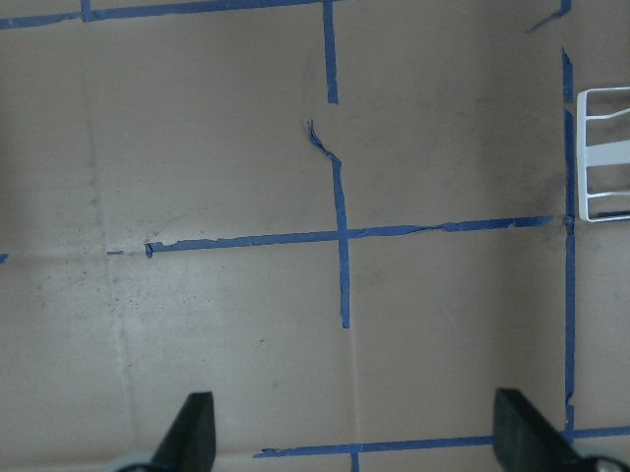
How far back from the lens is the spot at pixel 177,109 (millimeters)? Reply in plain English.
About 462 millimetres from the camera.
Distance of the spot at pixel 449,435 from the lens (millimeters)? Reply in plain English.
The spot at pixel 449,435 sits about 500 millimetres away.
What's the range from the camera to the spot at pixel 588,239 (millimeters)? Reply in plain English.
Roughly 474 millimetres.
